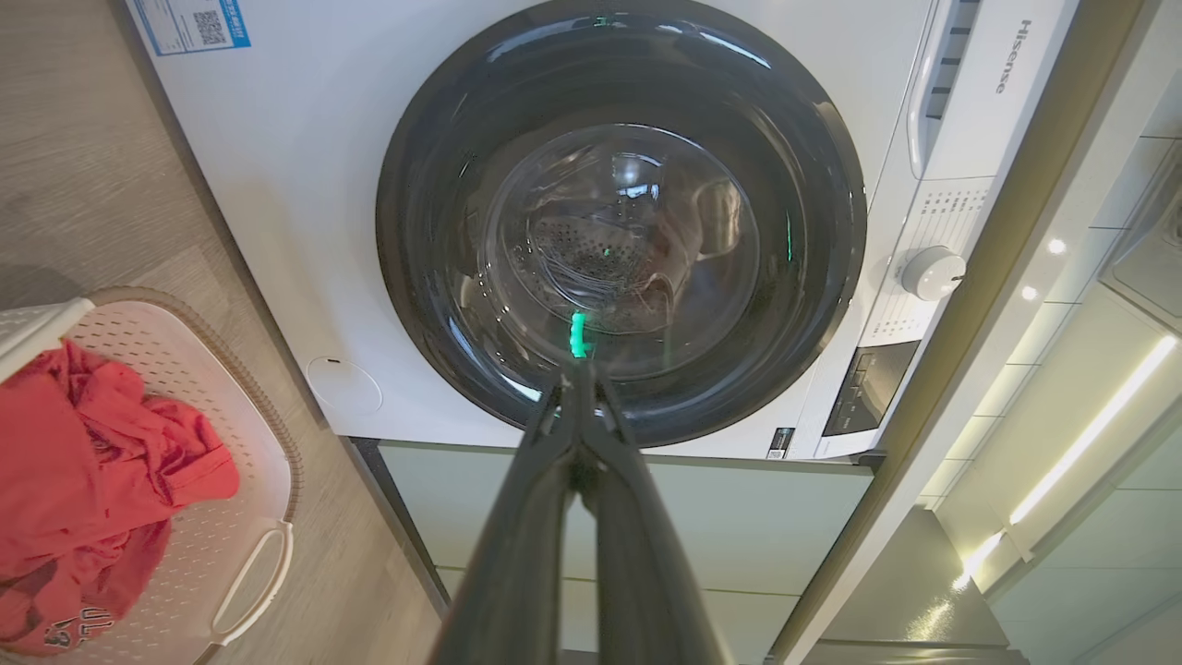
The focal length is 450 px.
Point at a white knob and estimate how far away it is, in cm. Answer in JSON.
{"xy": [934, 273], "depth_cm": 41.7}
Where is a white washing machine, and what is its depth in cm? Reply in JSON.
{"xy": [662, 186], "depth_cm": 43.7}
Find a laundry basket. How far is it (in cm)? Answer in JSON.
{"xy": [129, 324], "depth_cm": 33.3}
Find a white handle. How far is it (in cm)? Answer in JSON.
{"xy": [223, 638], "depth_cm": 36.7}
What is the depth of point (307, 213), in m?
0.482
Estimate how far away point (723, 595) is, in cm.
87.2
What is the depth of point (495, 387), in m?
0.541
